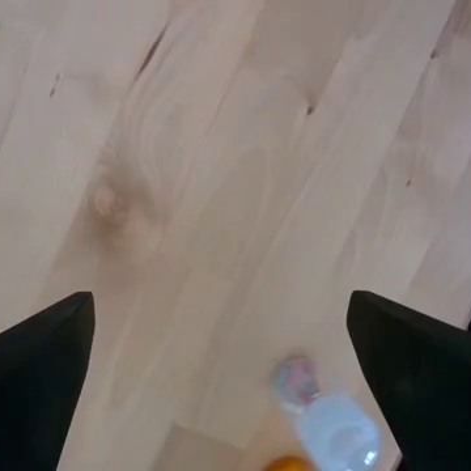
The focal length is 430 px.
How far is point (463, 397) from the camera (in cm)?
6.5
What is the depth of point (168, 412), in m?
0.239
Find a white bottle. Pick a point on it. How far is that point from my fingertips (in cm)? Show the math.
Where the fingertips would meet: pixel (218, 314), depth ≈ 11.0 cm
White bottle: pixel (336, 431), depth ≈ 18.4 cm
Forward = object depth − fingertip depth = 18.4 − 11.0 = 7.4 cm
Right of the fingertips ≈ 5.9 cm
Down from the fingertips ≈ 6.5 cm
Total distance = √(forward² + right² + down²) = √(7.4² + 5.9² + 6.5²) = 11.5 cm
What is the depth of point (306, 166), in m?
0.230
